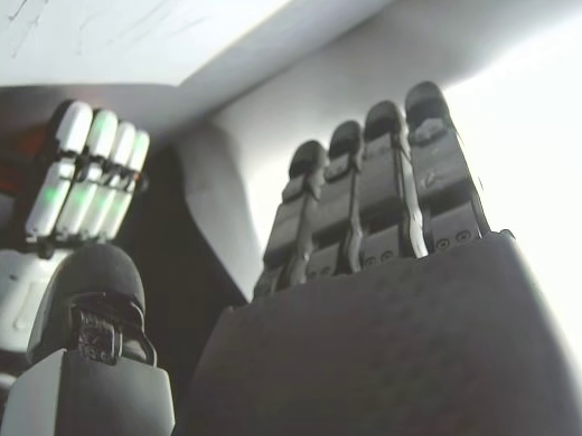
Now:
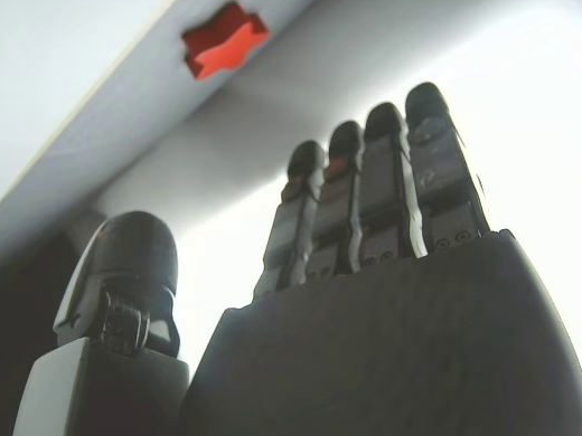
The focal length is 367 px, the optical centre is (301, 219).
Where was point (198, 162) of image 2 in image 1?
[328, 87]
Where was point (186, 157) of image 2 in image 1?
[317, 81]
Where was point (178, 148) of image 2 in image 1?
[311, 71]
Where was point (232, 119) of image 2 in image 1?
[374, 46]
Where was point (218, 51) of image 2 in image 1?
out of view
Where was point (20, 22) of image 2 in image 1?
out of view
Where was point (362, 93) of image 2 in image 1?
[520, 31]
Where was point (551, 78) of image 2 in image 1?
out of view
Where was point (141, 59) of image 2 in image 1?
out of view
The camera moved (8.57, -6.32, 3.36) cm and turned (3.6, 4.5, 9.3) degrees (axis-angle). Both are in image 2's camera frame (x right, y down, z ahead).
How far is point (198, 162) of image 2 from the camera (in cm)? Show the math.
In image 1: (328, 87)
Lens distortion: small
With the camera's turn undone = (328, 87) rotated by (-3.6, -4.5, -9.3) degrees = (280, 112)
Parallax in x = 280 - 198 = 82 px
Pixels from centre = 280 - 301 = -21 px
Depth = (focal length × move right - pixels from centre × move ahead) / parallax = (367 × 8.57 - (-21) × 3.36) / 82 = (3145.19 - (-70.56)) / 82 = 3215.75 / 82 = 39.2 cm
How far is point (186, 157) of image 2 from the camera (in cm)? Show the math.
In image 1: (317, 81)
Lens distortion: small
With the camera's turn undone = (317, 81) rotated by (-3.6, -4.5, -9.3) degrees = (268, 108)
Parallax in x = 268 - 186 = 82 px
Pixels from centre = 268 - 301 = -33 px
Depth = (focal length × move right - pixels from centre × move ahead) / parallax = (367 × 8.57 - (-33) × 3.36) / 82 = (3145.19 - (-110.88)) / 82 = 3256.07 / 82 = 39.7 cm
